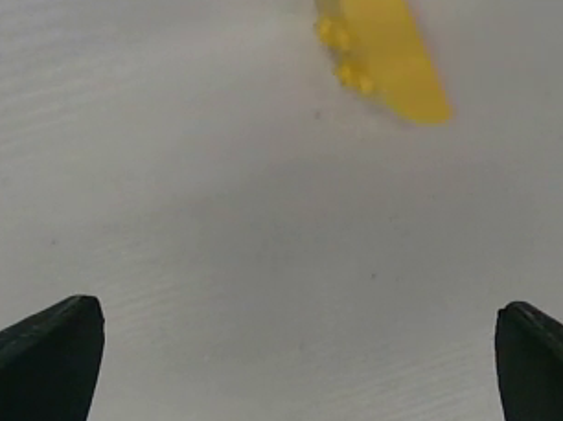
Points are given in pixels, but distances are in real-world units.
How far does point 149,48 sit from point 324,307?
0.380 ft

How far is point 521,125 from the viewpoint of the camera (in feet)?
0.90

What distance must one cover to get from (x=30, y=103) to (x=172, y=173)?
1.96 inches

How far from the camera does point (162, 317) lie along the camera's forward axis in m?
0.26

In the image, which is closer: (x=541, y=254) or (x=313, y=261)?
(x=313, y=261)

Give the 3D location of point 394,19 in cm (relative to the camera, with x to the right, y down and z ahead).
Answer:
(3.4, -5.8, 21.8)

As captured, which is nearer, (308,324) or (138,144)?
(138,144)

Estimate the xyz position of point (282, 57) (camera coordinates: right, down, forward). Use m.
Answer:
(0.001, -0.051, 0.244)

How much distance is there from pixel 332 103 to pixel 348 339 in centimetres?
9.5

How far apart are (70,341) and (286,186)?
0.446ft

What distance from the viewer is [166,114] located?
0.791 ft

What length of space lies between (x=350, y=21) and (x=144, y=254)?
0.350 ft

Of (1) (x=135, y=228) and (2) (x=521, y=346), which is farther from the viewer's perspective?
(1) (x=135, y=228)

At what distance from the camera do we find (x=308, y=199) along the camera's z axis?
26.3 cm

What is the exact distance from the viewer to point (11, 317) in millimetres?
250

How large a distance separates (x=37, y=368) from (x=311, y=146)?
0.15 metres

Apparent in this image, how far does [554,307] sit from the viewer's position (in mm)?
306

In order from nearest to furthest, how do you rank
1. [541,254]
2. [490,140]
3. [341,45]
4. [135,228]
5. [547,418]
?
1. [547,418]
2. [341,45]
3. [135,228]
4. [490,140]
5. [541,254]

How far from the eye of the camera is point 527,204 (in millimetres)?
285

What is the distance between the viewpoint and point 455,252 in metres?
0.28

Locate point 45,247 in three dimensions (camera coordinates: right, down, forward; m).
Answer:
(-0.079, 0.012, 0.245)

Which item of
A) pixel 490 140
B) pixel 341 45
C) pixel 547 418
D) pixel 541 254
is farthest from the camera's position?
pixel 541 254

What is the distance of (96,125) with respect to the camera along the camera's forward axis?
0.24 meters
